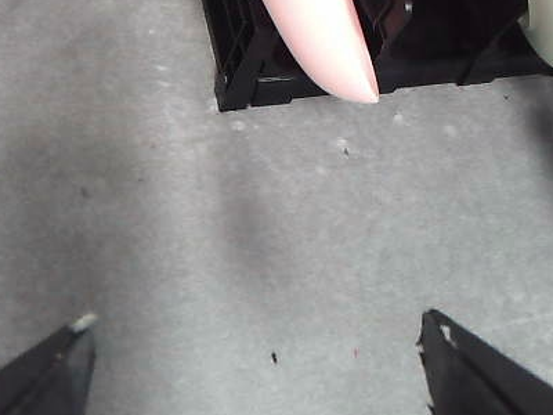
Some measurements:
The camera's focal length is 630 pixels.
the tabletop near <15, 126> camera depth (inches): 12.3
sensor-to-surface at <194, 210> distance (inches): 12.8
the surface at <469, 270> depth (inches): 14.2
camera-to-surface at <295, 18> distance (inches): 9.9
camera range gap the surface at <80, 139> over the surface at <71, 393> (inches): 8.3
